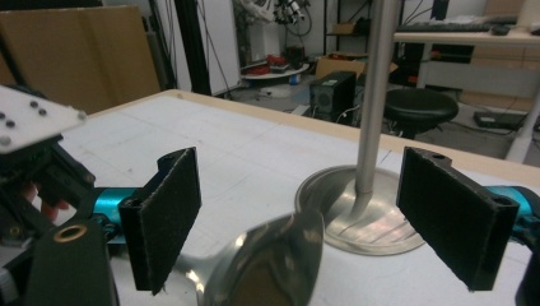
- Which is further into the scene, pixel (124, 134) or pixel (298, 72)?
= pixel (298, 72)
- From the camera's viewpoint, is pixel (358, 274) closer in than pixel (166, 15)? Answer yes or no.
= yes
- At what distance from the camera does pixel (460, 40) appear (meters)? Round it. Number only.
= 1.19
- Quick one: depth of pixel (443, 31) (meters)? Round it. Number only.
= 1.33
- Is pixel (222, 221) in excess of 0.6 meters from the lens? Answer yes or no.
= no
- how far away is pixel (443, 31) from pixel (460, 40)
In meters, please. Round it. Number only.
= 0.17
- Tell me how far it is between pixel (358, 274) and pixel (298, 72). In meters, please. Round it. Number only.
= 2.86
